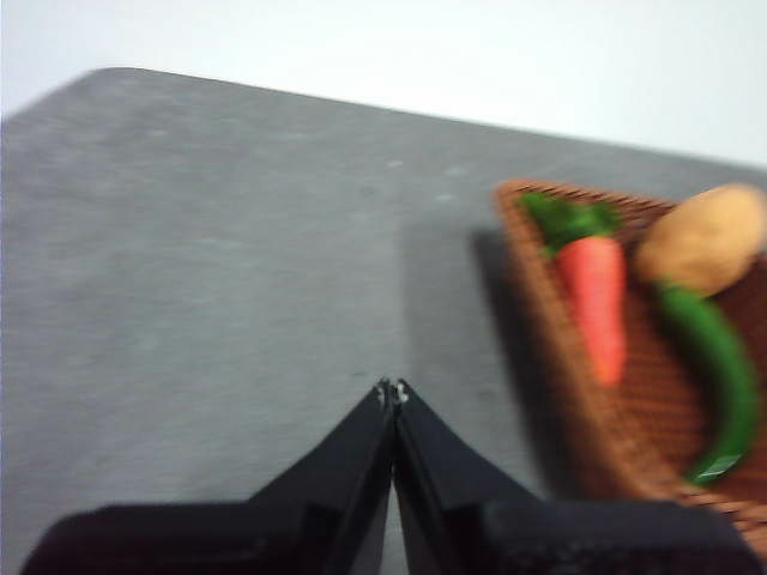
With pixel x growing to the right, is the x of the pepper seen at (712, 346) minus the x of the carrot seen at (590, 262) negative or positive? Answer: Positive.
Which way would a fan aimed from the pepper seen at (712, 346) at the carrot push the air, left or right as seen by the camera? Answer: Left.
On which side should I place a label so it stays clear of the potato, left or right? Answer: Left.
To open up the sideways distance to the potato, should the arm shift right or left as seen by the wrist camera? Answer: Left.
